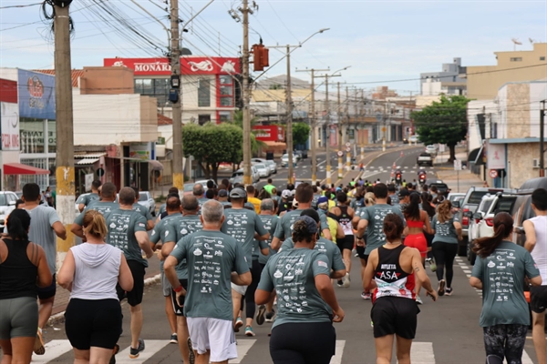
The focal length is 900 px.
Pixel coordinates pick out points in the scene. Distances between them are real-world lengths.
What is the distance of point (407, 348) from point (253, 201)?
830 cm

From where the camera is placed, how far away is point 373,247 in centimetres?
1306

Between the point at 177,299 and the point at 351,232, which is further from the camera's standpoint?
the point at 351,232

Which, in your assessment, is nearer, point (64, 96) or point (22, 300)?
point (22, 300)

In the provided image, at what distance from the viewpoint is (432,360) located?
10141 mm

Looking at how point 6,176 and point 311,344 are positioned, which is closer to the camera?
point 311,344

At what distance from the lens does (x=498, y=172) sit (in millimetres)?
62344

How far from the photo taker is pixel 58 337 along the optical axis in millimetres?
11875

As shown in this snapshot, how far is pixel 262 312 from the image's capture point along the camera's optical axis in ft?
39.2

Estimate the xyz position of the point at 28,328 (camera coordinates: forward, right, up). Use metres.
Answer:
(7.57, -2.07, -1.24)

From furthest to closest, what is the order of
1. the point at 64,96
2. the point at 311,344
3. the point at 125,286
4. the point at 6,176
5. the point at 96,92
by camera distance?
the point at 96,92
the point at 6,176
the point at 64,96
the point at 125,286
the point at 311,344

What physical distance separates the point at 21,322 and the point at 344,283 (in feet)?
32.1

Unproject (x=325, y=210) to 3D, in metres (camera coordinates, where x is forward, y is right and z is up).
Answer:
(15.82, 0.92, -0.51)

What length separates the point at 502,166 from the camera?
6081 centimetres

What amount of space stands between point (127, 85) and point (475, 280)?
65.7 metres

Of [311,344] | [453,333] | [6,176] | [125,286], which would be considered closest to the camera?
[311,344]

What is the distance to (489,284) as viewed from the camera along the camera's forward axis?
787cm

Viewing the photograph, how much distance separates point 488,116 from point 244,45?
44.6m

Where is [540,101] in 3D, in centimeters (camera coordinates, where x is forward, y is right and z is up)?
(5441, 1617, 489)

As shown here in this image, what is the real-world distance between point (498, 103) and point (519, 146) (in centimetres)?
792

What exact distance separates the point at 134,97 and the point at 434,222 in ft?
170

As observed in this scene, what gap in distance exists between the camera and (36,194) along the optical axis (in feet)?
32.1

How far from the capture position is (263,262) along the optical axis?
12.5 metres
